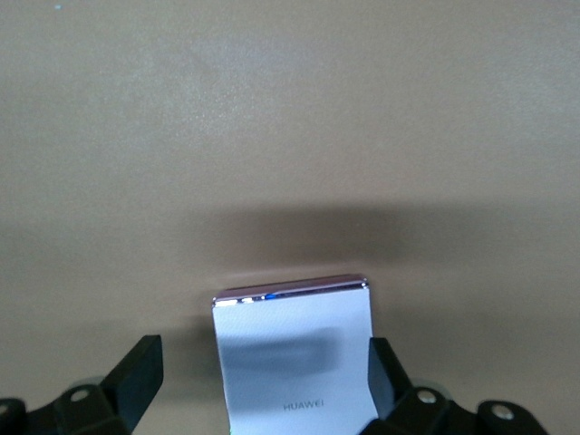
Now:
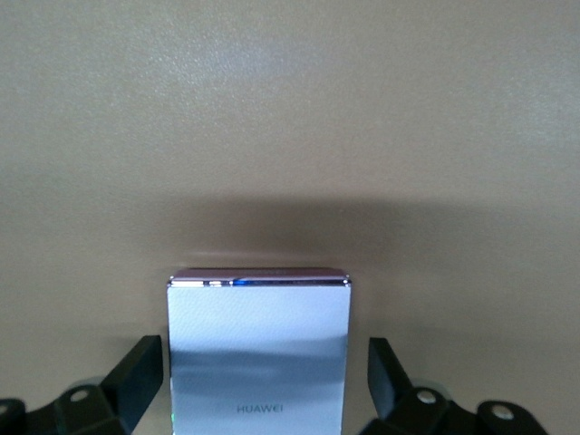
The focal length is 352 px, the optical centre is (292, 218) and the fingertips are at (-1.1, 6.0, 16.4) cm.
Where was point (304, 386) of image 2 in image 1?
[339, 382]
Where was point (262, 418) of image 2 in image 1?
[306, 413]
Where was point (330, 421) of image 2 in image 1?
[367, 411]
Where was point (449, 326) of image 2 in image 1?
[464, 316]
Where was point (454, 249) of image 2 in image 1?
[462, 245]
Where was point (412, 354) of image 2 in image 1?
[433, 344]
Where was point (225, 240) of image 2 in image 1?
[253, 256]
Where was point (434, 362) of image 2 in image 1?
[451, 351]
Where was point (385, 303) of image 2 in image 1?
[403, 299]
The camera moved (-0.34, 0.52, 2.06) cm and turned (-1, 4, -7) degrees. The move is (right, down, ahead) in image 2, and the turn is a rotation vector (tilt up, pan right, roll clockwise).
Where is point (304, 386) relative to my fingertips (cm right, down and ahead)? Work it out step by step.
Match in image 1: (339, 382)
Lens distortion: small, but the parallax is too slight for a reliable depth
Depth by eye ≈ 14.4 cm
Right of the camera = (x − centre x) × depth / focal length = (304 − 292) × 14.4 / 352 = 0.5 cm
Down from the camera = (y − centre y) × depth / focal length = (386 − 218) × 14.4 / 352 = 6.9 cm
From the fingertips = (right, down, depth) − fingertips = (0.5, 6.9, 14.4) − (-1.1, 6.0, 16.4) = (1.6, 0.9, -2.0) cm
Would the fingertips close on that exact spot? yes
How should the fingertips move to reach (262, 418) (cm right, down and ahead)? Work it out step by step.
Match in image 1: (306, 413)
Lens distortion: small
Without the rotation = (306, 413) rotated by (1, -4, 7) degrees = (258, 404)
Parallax in y = 404 − 418 = -14 px
Pixels from centre = 404 − 218 = 186 px
Depth = (focal length × move down − pixels from centre × move ahead) / parallax = (352 × 0.52 − 186 × 2.06) / (-14) = (183.04 − 383.16) / (-14) = -200.12 / (-14) = 14.3 cm
Right of the camera = (x − centre x) × depth / focal length = (262 − 292) × 14.3 / 352 = -1.2 cm
Down from the camera = (y − centre y) × depth / focal length = (418 − 218) × 14.3 / 352 = 8.1 cm
From the fingertips = (right, down, depth) − fingertips = (-1.2, 8.1, 14.3) − (-1.1, 6.0, 16.4) = (-0.1, 2.1, -2.1) cm
Would the fingertips close on that exact spot? no
